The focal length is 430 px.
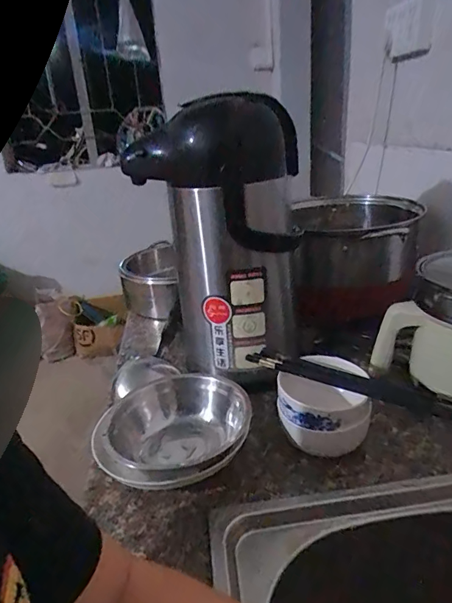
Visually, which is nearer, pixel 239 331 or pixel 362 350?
pixel 239 331

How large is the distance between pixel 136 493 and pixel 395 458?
28.8 centimetres

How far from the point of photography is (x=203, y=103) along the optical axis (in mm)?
537

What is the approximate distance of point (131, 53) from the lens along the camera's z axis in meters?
1.944

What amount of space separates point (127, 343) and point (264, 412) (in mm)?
332

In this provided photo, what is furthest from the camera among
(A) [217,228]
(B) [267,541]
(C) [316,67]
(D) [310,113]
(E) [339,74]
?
(D) [310,113]

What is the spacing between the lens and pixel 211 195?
21.15 inches

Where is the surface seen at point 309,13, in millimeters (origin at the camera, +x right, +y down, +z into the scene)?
(337, -1157, 1731)

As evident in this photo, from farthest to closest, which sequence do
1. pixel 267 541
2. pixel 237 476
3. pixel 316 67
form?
pixel 316 67 → pixel 237 476 → pixel 267 541

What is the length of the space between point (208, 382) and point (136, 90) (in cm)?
188.6

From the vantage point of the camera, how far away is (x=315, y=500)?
17.00 inches

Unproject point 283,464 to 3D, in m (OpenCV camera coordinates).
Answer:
(0.065, 0.185, 0.488)

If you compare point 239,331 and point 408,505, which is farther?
point 239,331

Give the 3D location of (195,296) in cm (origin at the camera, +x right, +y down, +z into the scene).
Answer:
(-4.2, -0.7, 59.6)

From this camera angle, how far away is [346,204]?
37.21 inches

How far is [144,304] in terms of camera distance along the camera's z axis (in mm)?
902

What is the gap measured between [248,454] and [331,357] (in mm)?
153

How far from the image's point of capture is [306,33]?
176.9 cm

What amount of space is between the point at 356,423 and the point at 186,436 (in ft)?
0.676

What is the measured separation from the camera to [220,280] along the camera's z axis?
0.576 m

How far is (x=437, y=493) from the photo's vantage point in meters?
0.430

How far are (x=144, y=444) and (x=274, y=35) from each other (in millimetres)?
1942

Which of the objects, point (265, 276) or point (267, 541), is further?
point (265, 276)
